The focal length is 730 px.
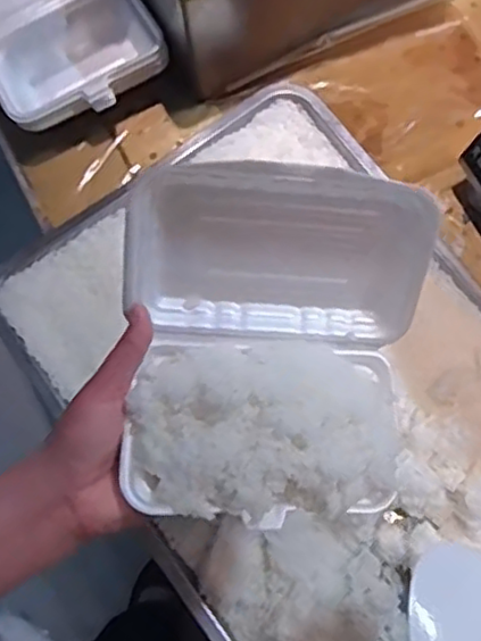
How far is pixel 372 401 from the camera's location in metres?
0.466

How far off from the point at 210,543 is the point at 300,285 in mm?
276

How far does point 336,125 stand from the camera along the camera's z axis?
0.748 m

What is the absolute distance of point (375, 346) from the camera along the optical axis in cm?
48.1

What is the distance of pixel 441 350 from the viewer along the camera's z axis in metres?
0.676

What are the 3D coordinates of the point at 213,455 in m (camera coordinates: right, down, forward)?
(-0.016, 0.081, 0.435)

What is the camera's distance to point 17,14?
0.790 m

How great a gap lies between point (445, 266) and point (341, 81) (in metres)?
0.246

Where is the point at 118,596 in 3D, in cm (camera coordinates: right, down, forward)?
(-22.3, 51.1, 134.6)

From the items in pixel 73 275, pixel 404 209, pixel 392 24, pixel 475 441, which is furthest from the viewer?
pixel 392 24

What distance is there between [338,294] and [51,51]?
0.473m

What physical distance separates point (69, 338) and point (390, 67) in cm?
44.5

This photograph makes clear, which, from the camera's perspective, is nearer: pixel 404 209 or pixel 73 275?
pixel 404 209

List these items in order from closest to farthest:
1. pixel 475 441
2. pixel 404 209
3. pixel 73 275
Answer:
1. pixel 404 209
2. pixel 475 441
3. pixel 73 275

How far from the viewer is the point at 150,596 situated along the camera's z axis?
134.2 cm

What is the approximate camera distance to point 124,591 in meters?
1.349

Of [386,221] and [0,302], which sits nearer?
[386,221]

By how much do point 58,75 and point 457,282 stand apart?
0.461 meters

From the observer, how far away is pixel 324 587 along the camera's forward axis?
2.037ft

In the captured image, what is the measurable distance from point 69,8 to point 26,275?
28.7 cm

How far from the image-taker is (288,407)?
0.443 m

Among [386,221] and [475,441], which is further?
[475,441]

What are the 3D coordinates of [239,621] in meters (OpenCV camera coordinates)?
(0.000, 0.258, 0.618)
